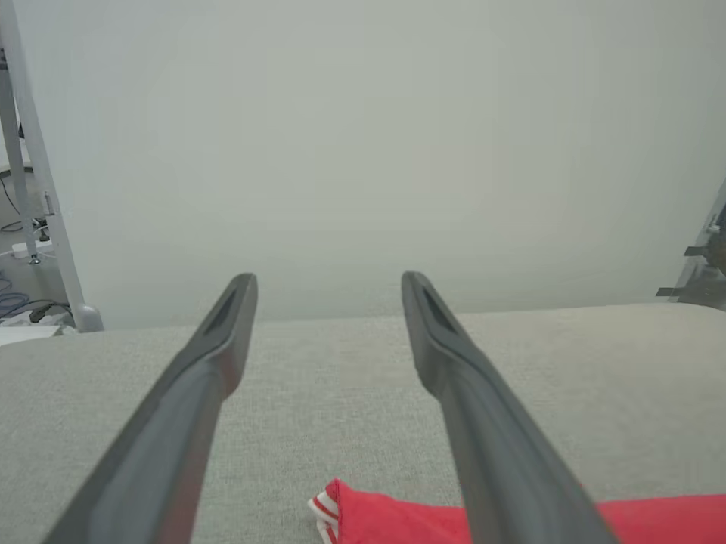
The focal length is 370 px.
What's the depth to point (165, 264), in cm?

approximately 62.7 cm

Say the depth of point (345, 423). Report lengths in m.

approximately 0.315 m

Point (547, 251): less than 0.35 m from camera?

no

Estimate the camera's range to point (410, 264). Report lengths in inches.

approximately 27.5 in

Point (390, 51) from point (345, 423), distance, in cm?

approximately 50.2 cm

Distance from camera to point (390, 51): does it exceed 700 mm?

no

